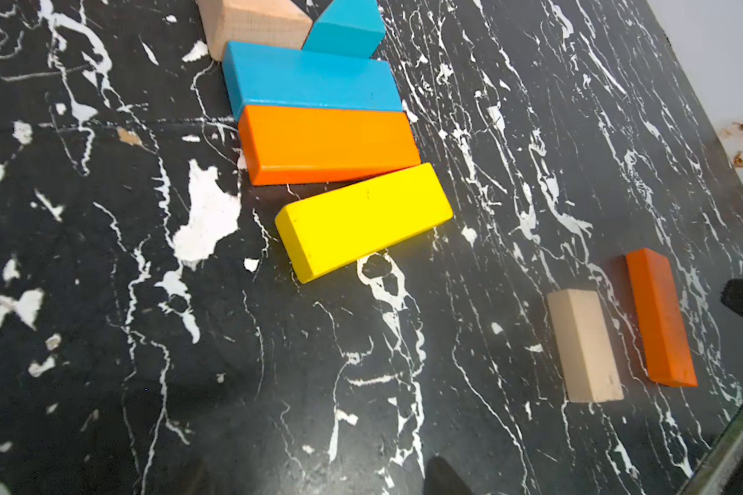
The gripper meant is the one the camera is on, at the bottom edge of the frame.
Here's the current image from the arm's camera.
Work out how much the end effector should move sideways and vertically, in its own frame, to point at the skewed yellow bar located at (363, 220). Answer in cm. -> right: 1.9 centimeters, up: 3.1 centimeters
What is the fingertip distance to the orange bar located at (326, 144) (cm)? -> 12.6 centimeters
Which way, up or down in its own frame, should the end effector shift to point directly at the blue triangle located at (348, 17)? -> up
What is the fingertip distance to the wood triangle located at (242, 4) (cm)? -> 16.3 centimeters
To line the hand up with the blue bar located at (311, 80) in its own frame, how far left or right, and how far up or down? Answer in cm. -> left: 0.4 centimeters, up: 8.3 centimeters
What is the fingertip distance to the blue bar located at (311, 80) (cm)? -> 15.4 centimeters
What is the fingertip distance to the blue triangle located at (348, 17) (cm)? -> 17.8 centimeters
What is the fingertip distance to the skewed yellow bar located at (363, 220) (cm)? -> 10.0 centimeters
